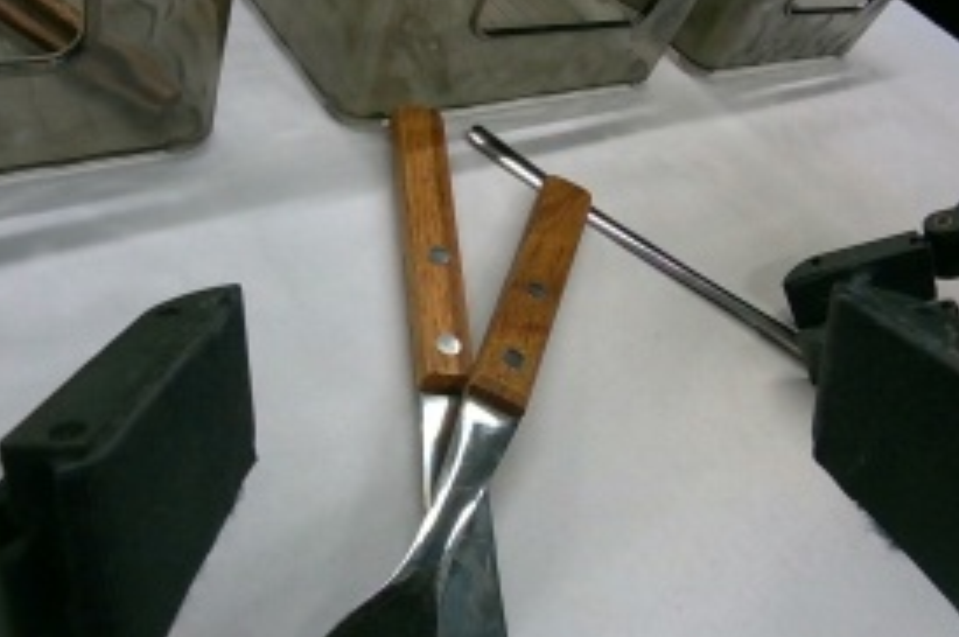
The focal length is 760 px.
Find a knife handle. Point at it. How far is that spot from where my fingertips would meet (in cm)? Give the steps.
Where the fingertips would meet: at (544, 317), depth ≈ 11.2 cm
Knife handle: at (505, 376), depth ≈ 15.9 cm
Ahead = object depth − fingertip depth = 15.9 − 11.2 = 4.7 cm
Right of the fingertips ≈ -0.4 cm
Down from the fingertips ≈ 1.5 cm
Total distance = √(ahead² + right² + down²) = √(4.7² + (-0.4)² + 1.5²) = 4.9 cm
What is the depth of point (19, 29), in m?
0.198
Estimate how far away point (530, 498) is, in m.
0.164
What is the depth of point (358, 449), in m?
0.158
